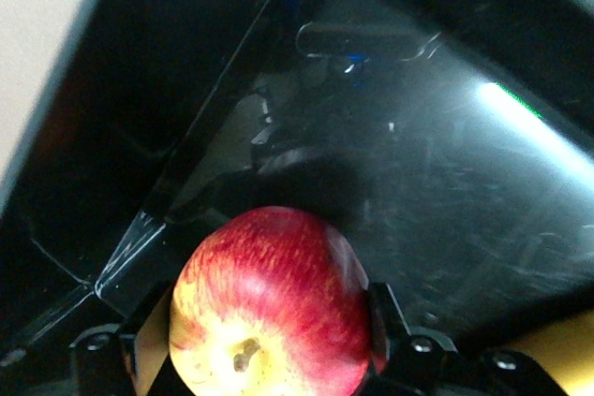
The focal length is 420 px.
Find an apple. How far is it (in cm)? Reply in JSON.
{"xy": [273, 312], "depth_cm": 13.0}
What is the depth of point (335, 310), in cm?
13.3
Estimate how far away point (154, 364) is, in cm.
13.7
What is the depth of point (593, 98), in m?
0.165
